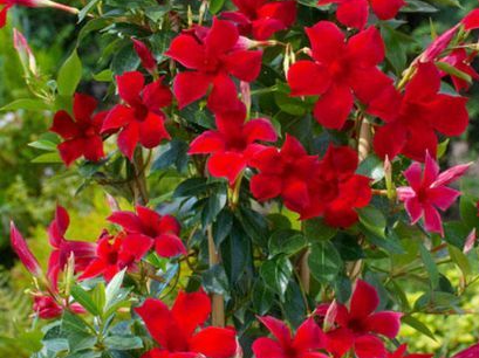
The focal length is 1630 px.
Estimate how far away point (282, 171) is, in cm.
146.3
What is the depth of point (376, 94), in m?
1.465
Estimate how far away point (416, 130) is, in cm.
150.2
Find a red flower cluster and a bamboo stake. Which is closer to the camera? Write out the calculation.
Red flower cluster: at (313, 183), depth ≈ 147.6 cm
Bamboo stake: at (219, 323), depth ≈ 163.3 cm
Depths: 147.6 < 163.3
Closer to the camera: red flower cluster
